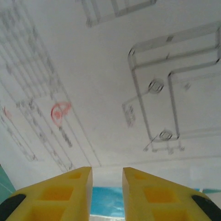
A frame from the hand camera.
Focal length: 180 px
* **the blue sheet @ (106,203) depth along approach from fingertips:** 7.5 cm
